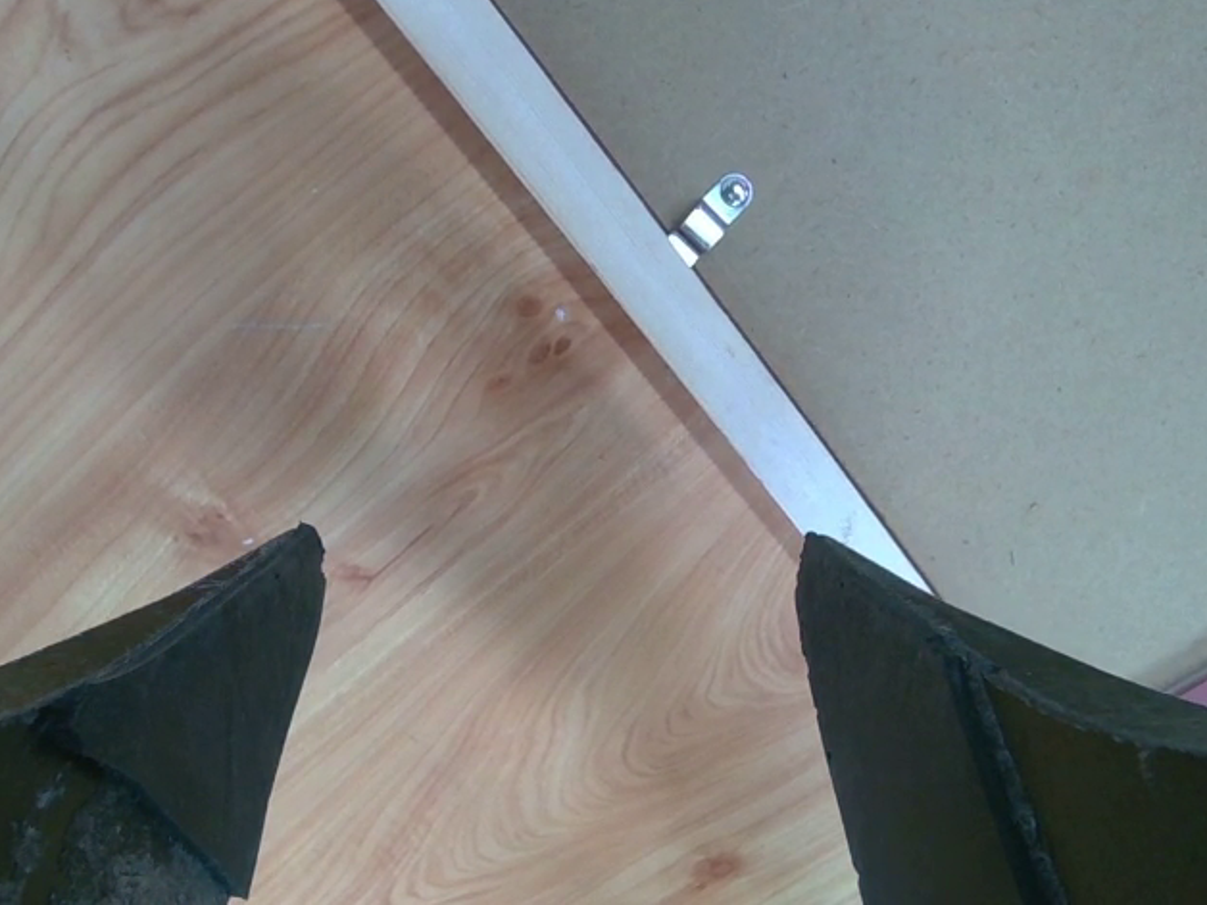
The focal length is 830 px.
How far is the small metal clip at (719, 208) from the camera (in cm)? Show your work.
Actual span ≈ 2.1 cm
Edge pixels: (678, 254), (746, 178)
Span in pixels = √((746 - 678)² + (254 - 178)²) = 102 px
Depth = focal length · actual span / span in pixels = 830 · 2.1 / 102 = 17.1 cm
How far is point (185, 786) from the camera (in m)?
0.094
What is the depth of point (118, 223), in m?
0.170
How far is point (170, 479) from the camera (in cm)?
19.2
